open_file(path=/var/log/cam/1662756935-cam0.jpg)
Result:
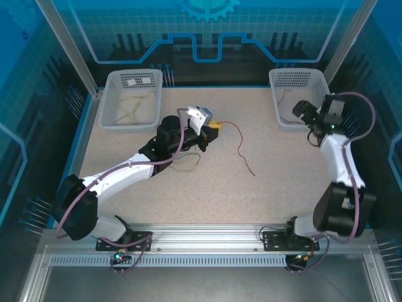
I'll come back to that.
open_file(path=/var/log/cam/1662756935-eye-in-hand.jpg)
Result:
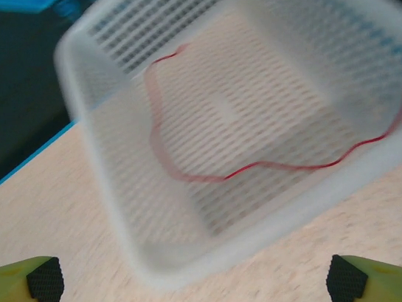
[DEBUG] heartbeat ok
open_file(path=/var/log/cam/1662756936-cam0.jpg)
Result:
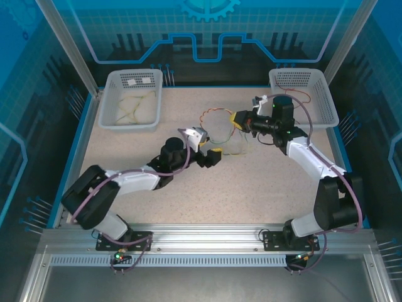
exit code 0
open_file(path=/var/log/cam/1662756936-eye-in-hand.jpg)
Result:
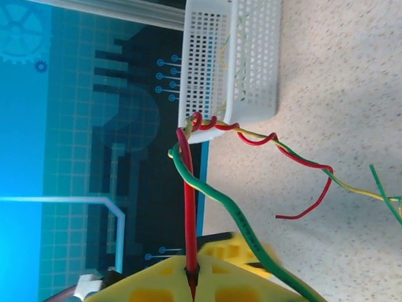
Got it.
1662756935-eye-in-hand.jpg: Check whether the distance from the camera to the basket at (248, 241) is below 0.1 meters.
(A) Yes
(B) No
B
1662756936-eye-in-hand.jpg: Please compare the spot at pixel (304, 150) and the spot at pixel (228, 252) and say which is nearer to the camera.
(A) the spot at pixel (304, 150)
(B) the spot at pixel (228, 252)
B
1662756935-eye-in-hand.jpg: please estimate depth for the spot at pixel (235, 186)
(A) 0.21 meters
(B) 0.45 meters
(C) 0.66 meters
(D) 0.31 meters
D
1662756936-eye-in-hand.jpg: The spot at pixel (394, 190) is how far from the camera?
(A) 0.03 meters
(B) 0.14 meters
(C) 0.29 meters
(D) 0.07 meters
C
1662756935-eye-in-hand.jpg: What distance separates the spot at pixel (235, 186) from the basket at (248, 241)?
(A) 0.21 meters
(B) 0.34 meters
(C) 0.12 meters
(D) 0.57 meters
C
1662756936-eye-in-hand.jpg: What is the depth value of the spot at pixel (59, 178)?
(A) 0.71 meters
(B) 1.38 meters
A
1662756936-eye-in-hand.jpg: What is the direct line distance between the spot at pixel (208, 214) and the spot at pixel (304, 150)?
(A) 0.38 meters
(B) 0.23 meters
A
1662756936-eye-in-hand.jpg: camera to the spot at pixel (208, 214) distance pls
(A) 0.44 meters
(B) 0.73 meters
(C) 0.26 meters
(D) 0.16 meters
B
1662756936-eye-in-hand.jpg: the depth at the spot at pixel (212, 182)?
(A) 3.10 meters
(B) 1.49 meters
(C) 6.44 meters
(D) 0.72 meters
D
